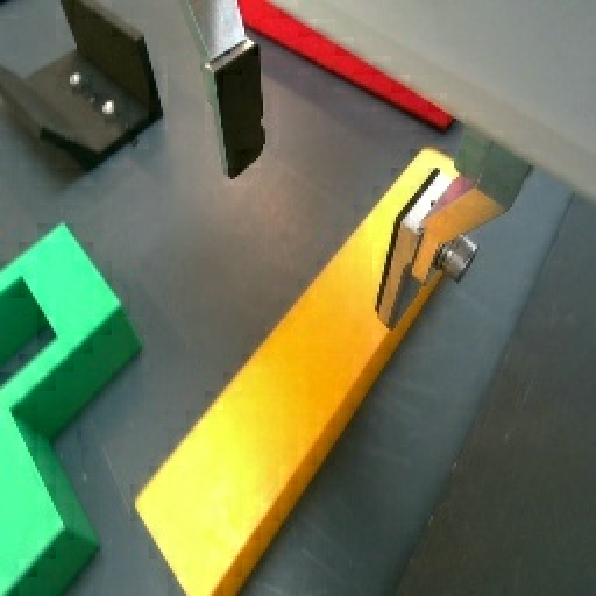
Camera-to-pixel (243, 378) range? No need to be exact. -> 6 inches.
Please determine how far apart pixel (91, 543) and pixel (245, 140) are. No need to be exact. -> 6 inches.
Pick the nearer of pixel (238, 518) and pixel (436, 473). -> Pixel (238, 518).
